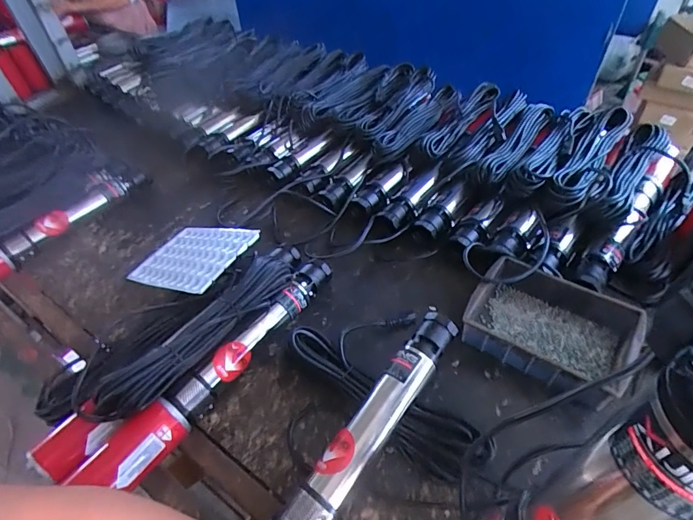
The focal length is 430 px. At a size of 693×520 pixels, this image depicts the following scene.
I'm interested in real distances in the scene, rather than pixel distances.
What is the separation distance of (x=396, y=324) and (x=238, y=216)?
0.45m

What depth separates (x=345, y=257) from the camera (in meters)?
0.88

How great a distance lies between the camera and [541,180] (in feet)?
2.90

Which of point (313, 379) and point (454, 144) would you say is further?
point (454, 144)

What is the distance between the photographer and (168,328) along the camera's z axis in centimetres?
76.6

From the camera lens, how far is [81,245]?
99.5 cm

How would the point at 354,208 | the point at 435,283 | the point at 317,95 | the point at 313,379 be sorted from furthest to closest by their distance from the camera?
the point at 317,95 → the point at 354,208 → the point at 435,283 → the point at 313,379

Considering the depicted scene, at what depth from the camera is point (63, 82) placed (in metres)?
1.51

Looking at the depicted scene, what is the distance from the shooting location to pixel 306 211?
0.95 m

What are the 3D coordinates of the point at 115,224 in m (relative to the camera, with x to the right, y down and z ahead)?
(-0.574, -0.088, 1.043)

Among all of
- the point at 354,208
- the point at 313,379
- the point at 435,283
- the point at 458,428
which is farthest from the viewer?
the point at 354,208

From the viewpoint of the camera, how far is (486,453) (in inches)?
23.26

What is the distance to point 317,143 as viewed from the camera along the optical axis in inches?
43.81

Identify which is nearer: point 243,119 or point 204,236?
point 204,236

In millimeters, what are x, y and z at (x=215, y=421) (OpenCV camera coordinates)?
(-213, 262, 683)

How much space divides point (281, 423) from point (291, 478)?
0.09m

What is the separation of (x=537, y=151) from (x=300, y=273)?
2.045 feet

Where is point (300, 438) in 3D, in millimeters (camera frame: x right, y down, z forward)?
(-72, 279, 662)

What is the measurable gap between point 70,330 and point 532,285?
88.9 centimetres

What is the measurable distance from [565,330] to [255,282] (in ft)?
1.81

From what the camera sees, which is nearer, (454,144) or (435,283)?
(435,283)

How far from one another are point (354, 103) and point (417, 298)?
1.961 feet

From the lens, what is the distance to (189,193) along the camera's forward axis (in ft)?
3.87
